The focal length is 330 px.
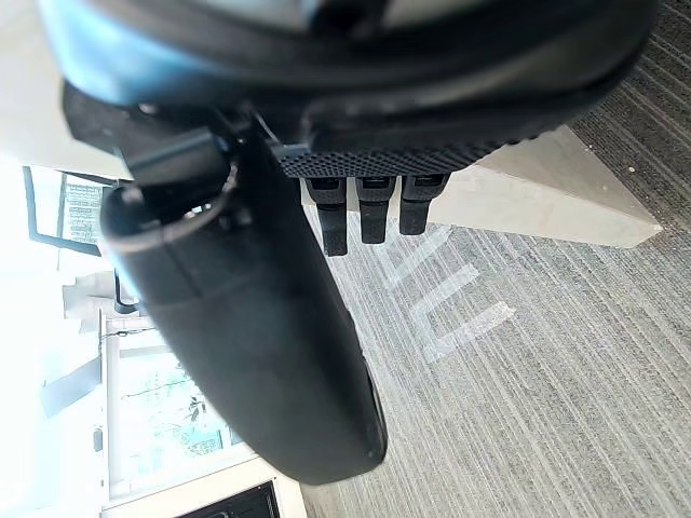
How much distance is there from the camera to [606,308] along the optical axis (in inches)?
23.38

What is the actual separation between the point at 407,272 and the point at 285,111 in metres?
0.951

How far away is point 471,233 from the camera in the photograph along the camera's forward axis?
31.91 inches

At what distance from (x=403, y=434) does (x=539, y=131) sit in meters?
1.075

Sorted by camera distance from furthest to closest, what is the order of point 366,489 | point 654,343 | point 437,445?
point 366,489
point 437,445
point 654,343

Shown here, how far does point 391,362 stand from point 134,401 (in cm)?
138.4

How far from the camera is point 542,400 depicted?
2.226 ft

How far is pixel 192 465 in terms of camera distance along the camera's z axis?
1.330 m

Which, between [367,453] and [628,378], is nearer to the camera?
[367,453]

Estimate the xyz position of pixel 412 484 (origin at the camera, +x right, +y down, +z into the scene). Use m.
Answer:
(0.183, 0.632, 0.955)

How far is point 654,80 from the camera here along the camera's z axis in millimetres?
524

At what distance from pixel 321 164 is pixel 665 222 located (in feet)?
2.237

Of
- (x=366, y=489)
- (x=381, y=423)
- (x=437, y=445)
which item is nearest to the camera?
(x=381, y=423)

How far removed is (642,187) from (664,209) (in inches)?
1.95

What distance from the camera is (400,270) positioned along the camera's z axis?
100.7 centimetres

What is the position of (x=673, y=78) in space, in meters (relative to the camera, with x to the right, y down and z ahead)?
(0.517, -0.302, 0.505)

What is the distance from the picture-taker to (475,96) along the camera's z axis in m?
0.049

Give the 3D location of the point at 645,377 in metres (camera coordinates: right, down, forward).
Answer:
(0.499, 0.187, 0.548)

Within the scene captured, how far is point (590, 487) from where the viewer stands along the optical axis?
0.605 meters

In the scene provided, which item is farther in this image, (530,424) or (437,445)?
(437,445)

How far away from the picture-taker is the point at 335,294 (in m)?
0.061

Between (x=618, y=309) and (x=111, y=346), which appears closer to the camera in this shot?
(x=618, y=309)

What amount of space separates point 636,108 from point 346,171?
71.1 centimetres
